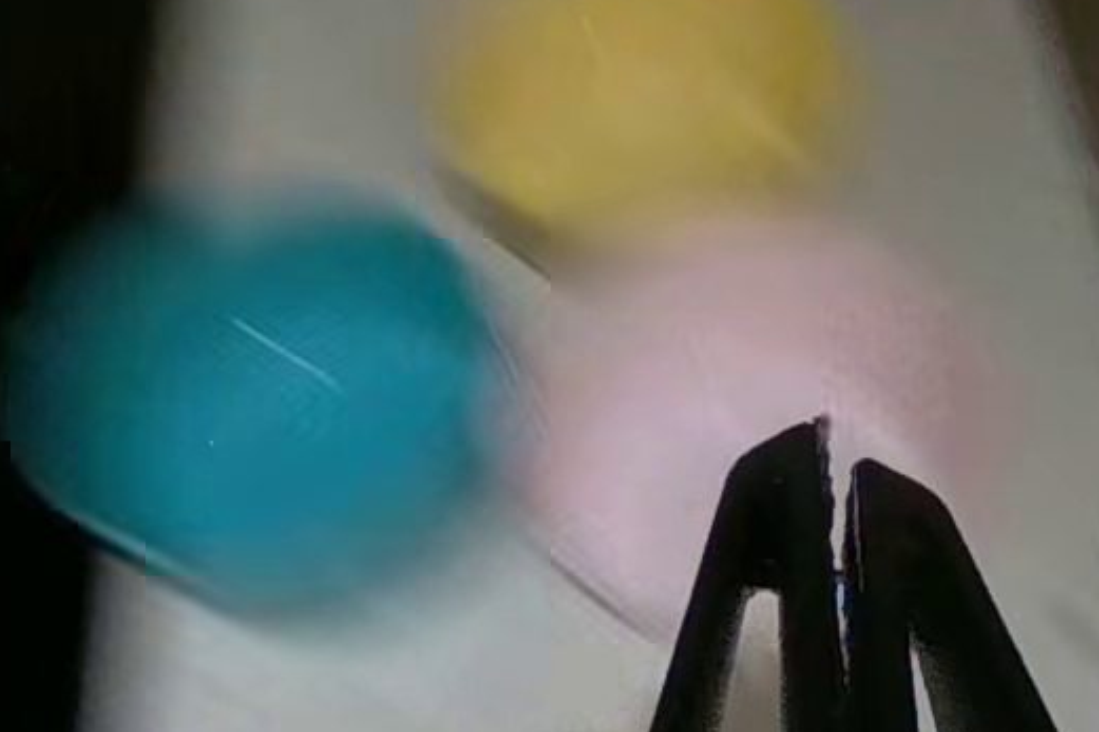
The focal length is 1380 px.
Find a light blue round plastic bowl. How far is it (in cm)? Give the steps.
Position in the image: (249, 353)
Opposite edges: (249, 207), (249, 610)
Span in the image = 610 - 207 = 403 px
Actual span: about 11.1 cm
Depth = focal length * actual span / span in the image = 1380 * 11.1 / 403 = 38.0 cm
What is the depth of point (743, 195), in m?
0.405
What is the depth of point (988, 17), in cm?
45.1
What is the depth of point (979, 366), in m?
0.386
